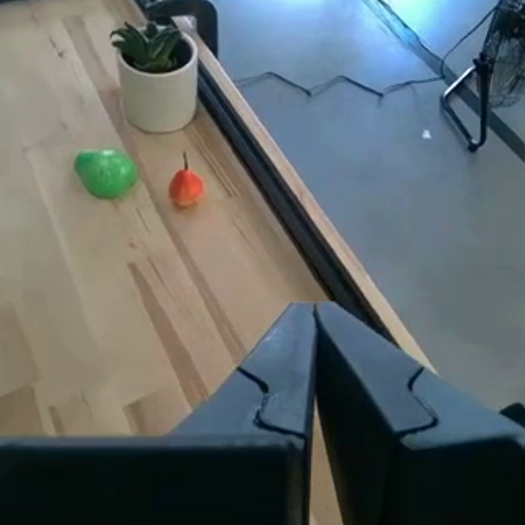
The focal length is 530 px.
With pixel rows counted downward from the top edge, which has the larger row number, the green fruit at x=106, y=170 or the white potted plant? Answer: the green fruit
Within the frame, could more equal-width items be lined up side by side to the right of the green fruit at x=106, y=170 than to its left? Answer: yes
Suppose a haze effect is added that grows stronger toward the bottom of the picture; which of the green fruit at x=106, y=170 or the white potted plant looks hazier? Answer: the green fruit
